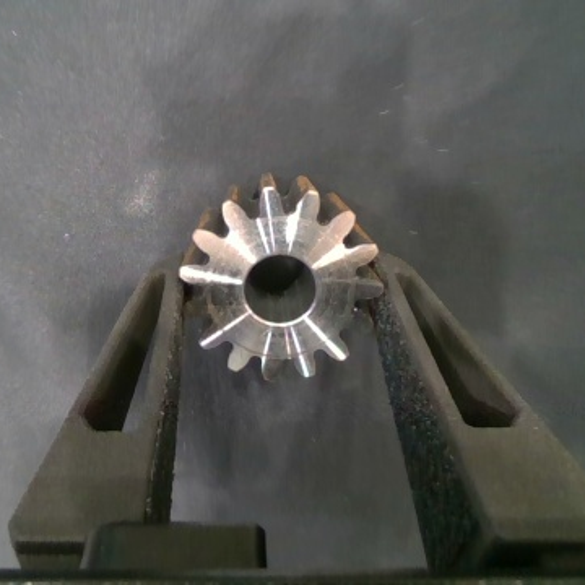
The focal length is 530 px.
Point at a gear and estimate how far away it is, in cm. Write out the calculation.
Position in the image: (272, 242)
Endpoints: (215, 234), (341, 328)
Apparent size = sqrt((341 - 215)^2 + (328 - 234)^2) = 157 px
Real size ≈ 3.3 cm
Depth = focal length * real size / apparent size = 530 * 3.3 / 157 = 11.1 cm
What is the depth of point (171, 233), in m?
0.137
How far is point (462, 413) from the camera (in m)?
0.089
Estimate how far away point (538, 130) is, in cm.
12.0
